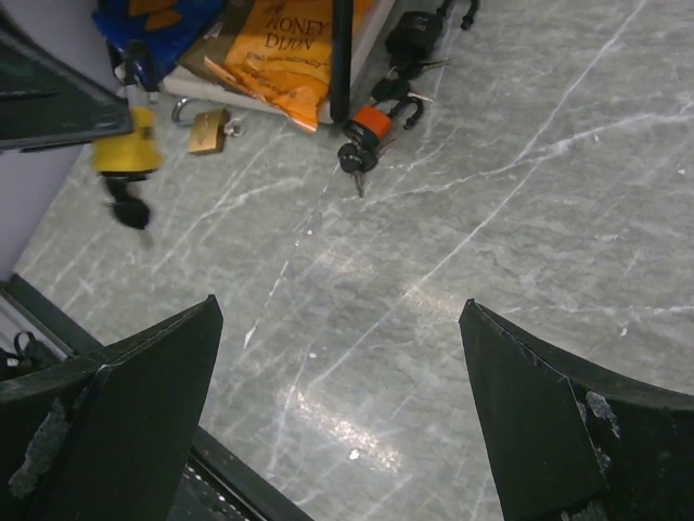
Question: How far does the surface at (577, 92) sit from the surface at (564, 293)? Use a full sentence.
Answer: From the surface at (564, 293) to the surface at (577, 92) it is 8.3in.

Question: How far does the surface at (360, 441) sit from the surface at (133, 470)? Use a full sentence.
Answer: From the surface at (133, 470) to the surface at (360, 441) it is 13.7in.

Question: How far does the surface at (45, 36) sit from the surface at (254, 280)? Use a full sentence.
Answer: From the surface at (254, 280) to the surface at (45, 36) it is 21.5in.

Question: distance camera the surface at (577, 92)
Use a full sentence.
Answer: The range from the camera to the surface at (577, 92) is 16.9in.

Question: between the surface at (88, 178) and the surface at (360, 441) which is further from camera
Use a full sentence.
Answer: Comparing the surface at (88, 178) with the surface at (360, 441), the object at greater depth is the surface at (88, 178).

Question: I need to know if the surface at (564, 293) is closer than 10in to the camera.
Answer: no

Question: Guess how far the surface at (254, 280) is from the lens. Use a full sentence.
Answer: From the viewpoint of this photo, the surface at (254, 280) is 20.3in away.

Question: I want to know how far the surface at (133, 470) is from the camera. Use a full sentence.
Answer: The camera sees the surface at (133, 470) at a depth of 3.6in.

